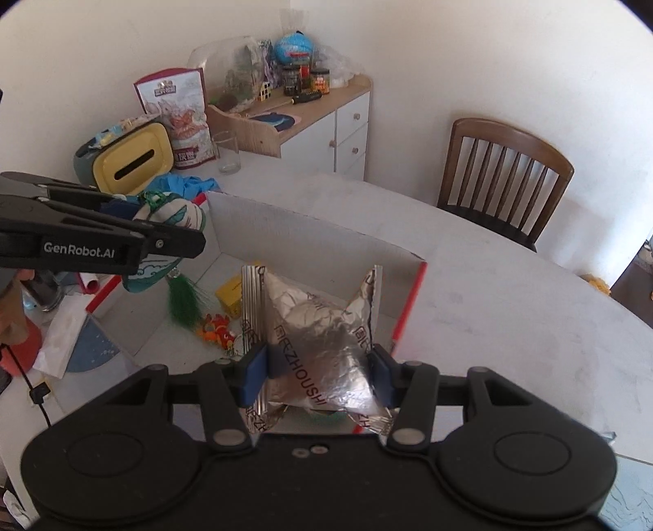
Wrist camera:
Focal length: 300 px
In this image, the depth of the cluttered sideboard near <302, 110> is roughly 75.9 cm.
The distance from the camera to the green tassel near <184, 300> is 35.9 cm.
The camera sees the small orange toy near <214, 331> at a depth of 33.9 cm.
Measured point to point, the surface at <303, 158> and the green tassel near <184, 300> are 53.5 cm apart.
